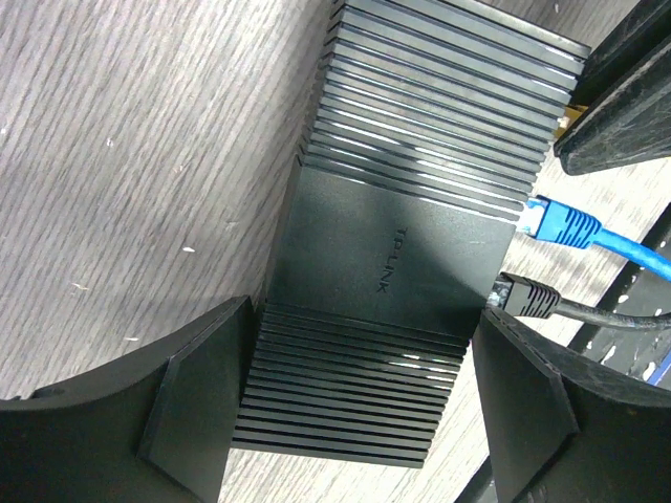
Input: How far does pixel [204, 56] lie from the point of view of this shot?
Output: Approximately 4.9 in.
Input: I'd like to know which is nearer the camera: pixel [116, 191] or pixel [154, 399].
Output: I'd say pixel [154, 399].
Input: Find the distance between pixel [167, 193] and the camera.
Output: I'd say 5.3 in.
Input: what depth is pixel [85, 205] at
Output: 5.1 in, roughly.
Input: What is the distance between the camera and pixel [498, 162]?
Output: Approximately 4.7 in.
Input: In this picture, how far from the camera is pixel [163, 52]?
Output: 4.8 in.
